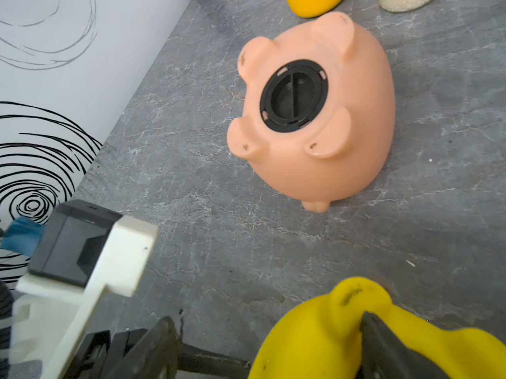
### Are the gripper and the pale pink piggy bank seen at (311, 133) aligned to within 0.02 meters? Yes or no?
no

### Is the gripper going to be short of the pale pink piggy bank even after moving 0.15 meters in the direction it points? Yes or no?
no

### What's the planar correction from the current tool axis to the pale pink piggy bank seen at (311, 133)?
0.023 meters right, 0.042 meters up

